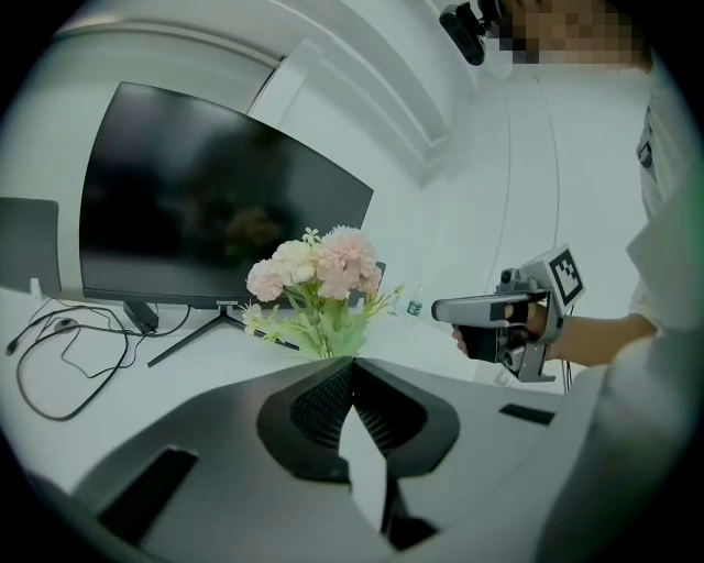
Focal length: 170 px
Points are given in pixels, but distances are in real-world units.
Q: How far is the point at x=347, y=157 to the point at x=462, y=203? No need to be exact.
A: 745 millimeters.
Q: How far does the camera sit from the point at x=347, y=157? No need to be exact.
A: 577 millimeters.
Q: Distance of the point at x=377, y=194 relative to the point at x=362, y=260? No need to be exact.
A: 713 millimeters.
Q: What's the z-distance of the point at x=377, y=194 from the camera? No need to be exact.
A: 743 millimeters.
Q: how far away is the point at x=462, y=203 from the camera in this shot
No need to be exact.
A: 854 millimeters.
Q: How far is the point at x=484, y=224 from the point at x=411, y=200? No need to be exact.
A: 456 millimeters.
Q: closer one? the point at x=411, y=200 / the point at x=469, y=376
A: The point at x=469, y=376.
